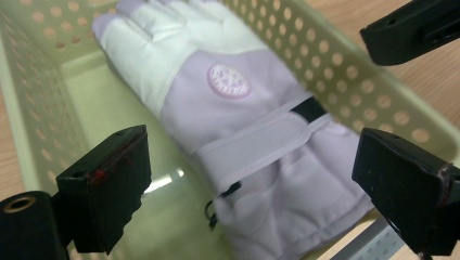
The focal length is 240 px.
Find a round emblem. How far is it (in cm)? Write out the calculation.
Pixel: (229, 82)
Edge pixels: (209, 72), (248, 92)
Size in the image = sqrt((248 - 209)^2 + (92 - 72)^2) = 44 px
Real size ≈ 2.9 cm
Depth = focal length * real size / size in the image = 240 * 2.9 / 44 = 15.8 cm
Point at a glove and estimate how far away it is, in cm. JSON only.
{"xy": [244, 121], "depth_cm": 14.5}
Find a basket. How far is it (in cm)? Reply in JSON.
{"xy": [72, 105], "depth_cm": 22.2}
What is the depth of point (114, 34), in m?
0.181
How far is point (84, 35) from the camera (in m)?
0.241
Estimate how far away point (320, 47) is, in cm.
18.2
